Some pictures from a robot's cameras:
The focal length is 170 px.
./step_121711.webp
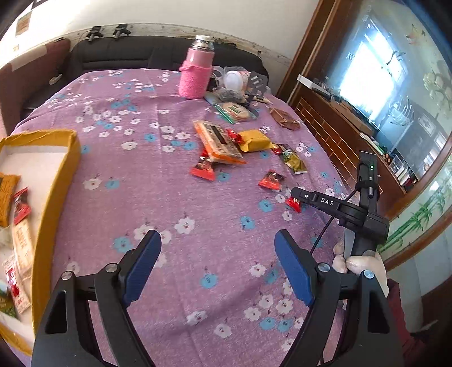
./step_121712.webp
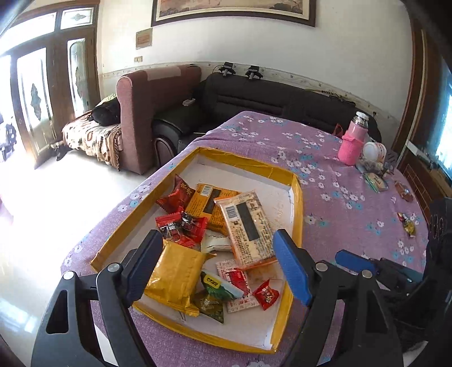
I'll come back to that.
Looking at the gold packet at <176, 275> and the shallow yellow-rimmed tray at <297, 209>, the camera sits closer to the gold packet.
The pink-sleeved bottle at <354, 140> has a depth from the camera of 41.4 cm.
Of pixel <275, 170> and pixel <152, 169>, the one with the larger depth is pixel <152, 169>.
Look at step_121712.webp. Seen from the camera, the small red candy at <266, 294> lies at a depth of 17.2 cm.
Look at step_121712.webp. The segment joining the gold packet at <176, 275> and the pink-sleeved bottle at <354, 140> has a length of 59.3 cm.
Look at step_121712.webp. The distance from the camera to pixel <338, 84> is 119.1 cm.
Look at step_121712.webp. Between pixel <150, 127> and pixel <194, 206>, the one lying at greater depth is pixel <150, 127>.
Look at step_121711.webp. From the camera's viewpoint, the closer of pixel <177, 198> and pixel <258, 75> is pixel <177, 198>.
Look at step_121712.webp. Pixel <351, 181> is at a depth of 39.5 cm.
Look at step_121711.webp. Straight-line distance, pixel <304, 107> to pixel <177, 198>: 134.6 cm.
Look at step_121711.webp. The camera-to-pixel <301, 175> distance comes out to 34.8 cm.
